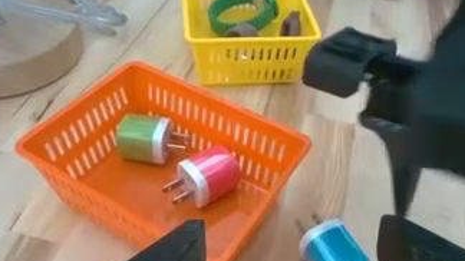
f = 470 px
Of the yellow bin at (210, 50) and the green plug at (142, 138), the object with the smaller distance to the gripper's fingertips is the green plug.
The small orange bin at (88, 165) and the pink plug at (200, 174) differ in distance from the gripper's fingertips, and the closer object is the pink plug.
